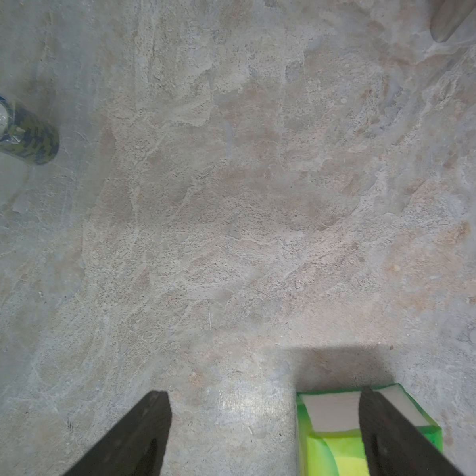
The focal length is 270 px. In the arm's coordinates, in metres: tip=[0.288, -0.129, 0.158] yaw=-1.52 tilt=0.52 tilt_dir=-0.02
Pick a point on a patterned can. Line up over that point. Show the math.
Patterned can: at (5, 127)
Where the gripper would land: (261, 314)
Gap right in the image ≈ -0.192 m
Gap up in the image ≈ 0.142 m
Image right, in the arm's axes = (cos(yaw), sin(yaw)) = (cos(-1.52), sin(-1.52)) = (0.051, -0.999)
Image up, in the arm's axes = (-sin(yaw), cos(yaw)) = (0.999, 0.051)
Move = gap right · image right + gap up · image up = -0.192 · (0.051, -0.999) + 0.142 · (0.999, 0.051) = (0.132, 0.199) m
Goal = tip + move = (0.288, -0.129) + (0.132, 0.199) = (0.420, 0.070) m
Length of the move = √(0.132² + 0.199²) = 0.239 m
Lined up before the move (within 0.02 m)? 0.239 ≥ 0.02, so no
